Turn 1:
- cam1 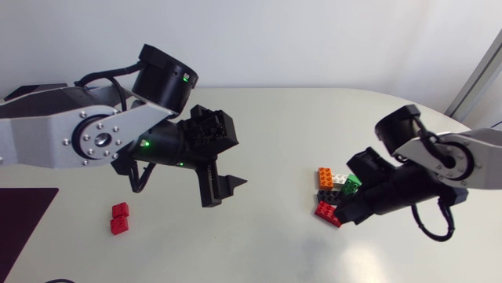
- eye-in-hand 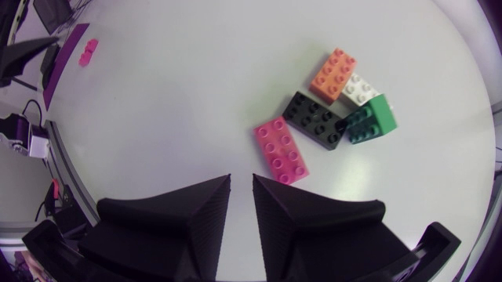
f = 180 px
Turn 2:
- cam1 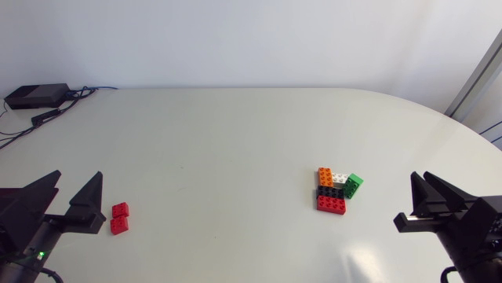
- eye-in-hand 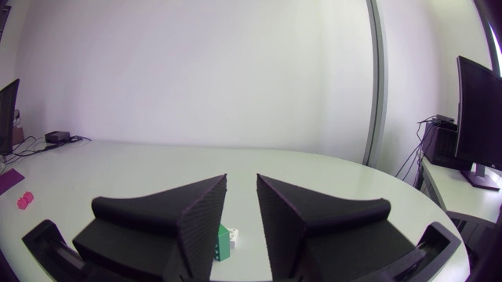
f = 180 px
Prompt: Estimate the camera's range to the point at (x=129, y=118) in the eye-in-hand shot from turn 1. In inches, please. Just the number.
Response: 8.9

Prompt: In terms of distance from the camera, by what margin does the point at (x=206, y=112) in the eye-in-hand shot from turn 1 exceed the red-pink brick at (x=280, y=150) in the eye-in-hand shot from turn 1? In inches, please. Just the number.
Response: 1.6

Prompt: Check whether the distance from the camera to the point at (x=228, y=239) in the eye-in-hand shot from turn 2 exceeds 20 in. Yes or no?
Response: no

